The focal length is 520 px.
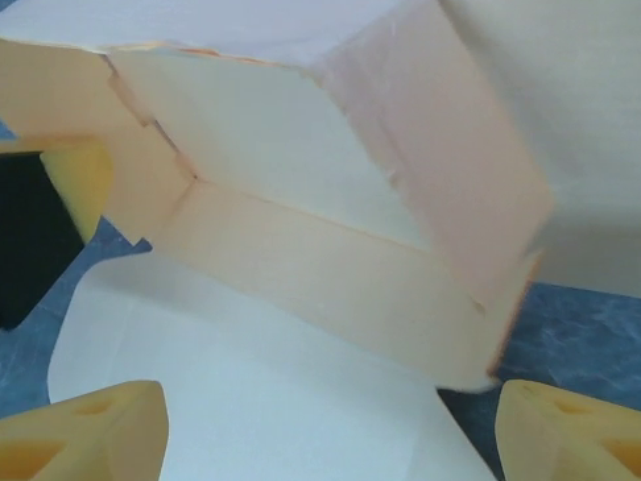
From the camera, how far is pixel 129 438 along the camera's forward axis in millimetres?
82

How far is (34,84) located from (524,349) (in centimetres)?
18.9

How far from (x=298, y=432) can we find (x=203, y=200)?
4.13 inches

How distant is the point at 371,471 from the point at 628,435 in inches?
4.82

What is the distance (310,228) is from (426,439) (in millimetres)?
85

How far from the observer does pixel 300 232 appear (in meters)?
0.202

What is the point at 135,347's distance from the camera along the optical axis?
0.792 ft

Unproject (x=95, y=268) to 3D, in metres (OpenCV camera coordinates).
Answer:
(-0.116, 0.014, 0.268)

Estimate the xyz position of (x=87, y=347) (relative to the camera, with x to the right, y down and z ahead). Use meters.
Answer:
(-0.113, 0.052, 0.255)

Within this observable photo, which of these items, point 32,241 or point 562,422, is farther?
point 32,241

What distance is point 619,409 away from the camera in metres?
0.078

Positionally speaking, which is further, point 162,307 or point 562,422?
point 162,307

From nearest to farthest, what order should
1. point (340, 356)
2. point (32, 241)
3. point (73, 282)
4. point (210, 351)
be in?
point (32, 241) → point (340, 356) → point (210, 351) → point (73, 282)

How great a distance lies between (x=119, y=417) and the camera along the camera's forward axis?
0.257 ft

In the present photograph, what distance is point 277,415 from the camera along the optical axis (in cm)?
20.1

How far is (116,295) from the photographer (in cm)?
25.5

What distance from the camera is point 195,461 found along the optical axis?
21.1 cm

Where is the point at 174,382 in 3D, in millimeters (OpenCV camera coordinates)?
(-63, 61, 226)

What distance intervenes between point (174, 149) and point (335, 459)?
5.47 inches

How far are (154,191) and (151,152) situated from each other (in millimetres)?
19

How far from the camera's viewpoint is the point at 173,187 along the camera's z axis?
23.0cm

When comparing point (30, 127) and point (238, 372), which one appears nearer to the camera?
point (30, 127)

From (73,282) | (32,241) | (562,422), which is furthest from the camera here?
(73,282)
